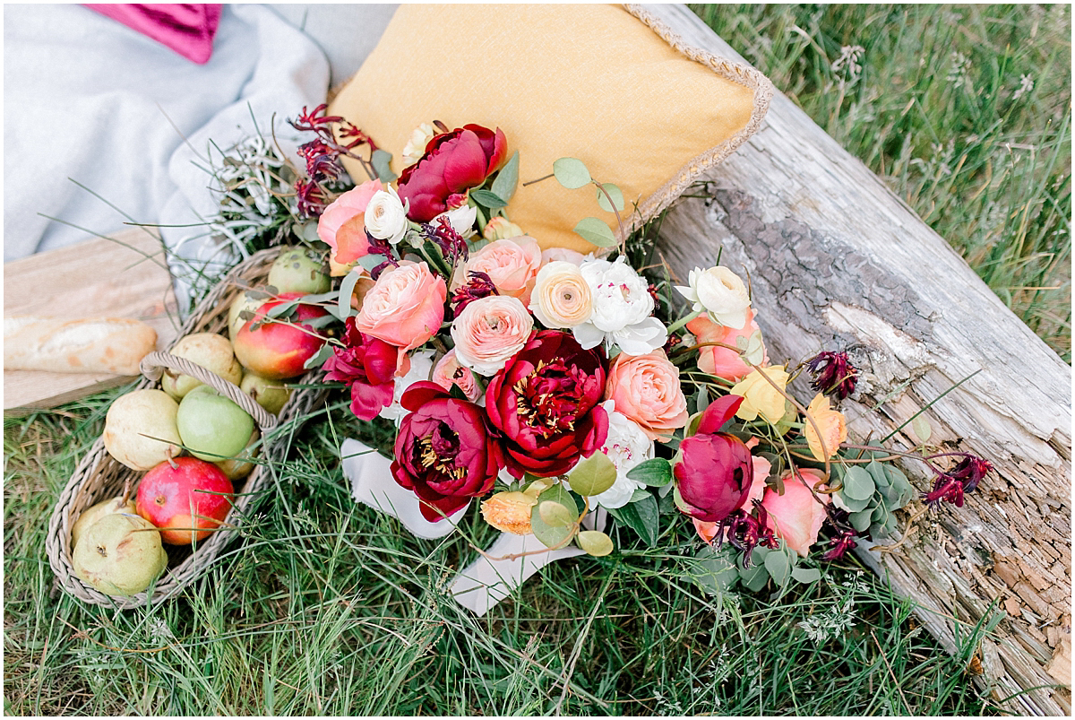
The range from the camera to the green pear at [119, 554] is 63.7 cm.
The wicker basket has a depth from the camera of 71.9 cm.
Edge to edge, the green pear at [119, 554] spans 7.4 cm.
